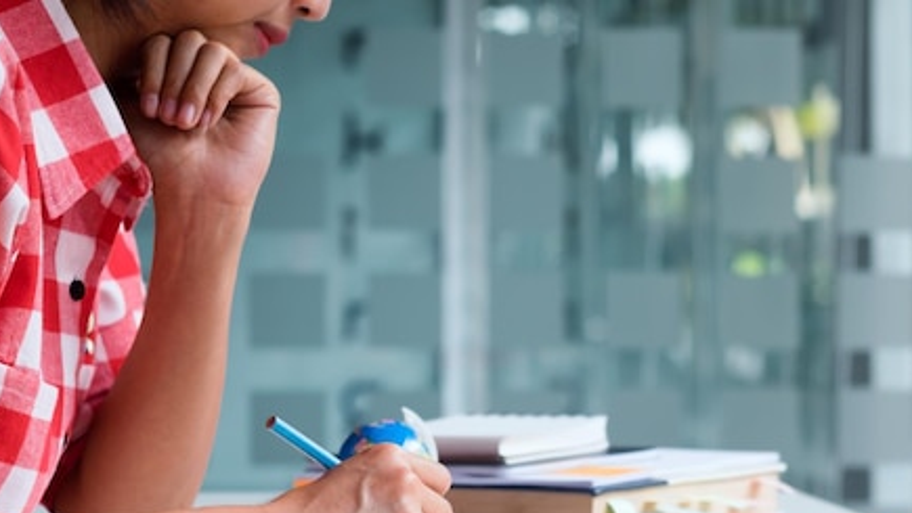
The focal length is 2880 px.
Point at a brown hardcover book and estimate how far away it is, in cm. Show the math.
Pixel: (611, 491)
Edges: (456, 507), (783, 470)
Apparent span = √((783 - 456)² + (507 - 470)²) = 329 px
True span ≈ 19.5 cm
Distance = focal length · true span / apparent span = 2880 · 19.5 / 329 = 170.7 cm
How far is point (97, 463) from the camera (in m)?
1.820
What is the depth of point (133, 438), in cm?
180.9
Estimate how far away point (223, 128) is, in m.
1.822
